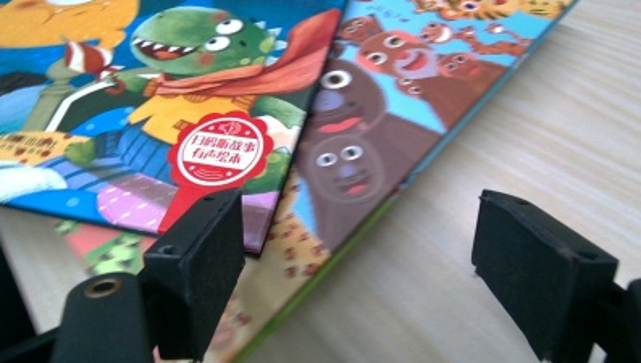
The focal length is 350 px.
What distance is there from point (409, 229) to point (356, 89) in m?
0.06

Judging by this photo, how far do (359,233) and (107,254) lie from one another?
7.4 cm

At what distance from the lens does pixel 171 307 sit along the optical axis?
0.06 metres

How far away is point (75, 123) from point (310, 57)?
9.8 centimetres

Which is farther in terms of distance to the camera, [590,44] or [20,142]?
[590,44]

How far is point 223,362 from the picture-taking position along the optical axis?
94 mm

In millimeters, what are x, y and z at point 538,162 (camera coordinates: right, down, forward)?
(100, -9, 158)

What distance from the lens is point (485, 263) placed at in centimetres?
9.2

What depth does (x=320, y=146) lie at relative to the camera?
132 mm

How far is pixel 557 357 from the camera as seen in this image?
0.217ft

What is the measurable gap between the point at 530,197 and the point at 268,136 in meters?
0.11

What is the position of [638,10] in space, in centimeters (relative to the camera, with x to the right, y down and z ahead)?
(19.2, -10.3, 21.0)

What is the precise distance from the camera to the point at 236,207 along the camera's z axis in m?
0.09

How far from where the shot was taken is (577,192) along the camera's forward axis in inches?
5.84

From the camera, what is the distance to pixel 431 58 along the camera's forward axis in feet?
0.51

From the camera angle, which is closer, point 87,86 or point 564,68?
point 87,86

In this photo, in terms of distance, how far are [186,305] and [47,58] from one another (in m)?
0.17

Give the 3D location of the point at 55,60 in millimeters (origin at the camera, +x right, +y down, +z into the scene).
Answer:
(-126, -58, 167)

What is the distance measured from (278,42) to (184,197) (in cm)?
9.4

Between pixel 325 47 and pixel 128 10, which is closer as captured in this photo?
pixel 325 47

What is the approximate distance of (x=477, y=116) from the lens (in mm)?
176

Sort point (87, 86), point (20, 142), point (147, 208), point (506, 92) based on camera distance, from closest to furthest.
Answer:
point (147, 208) < point (20, 142) < point (87, 86) < point (506, 92)

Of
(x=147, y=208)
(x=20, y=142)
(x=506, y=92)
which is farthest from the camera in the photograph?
(x=506, y=92)
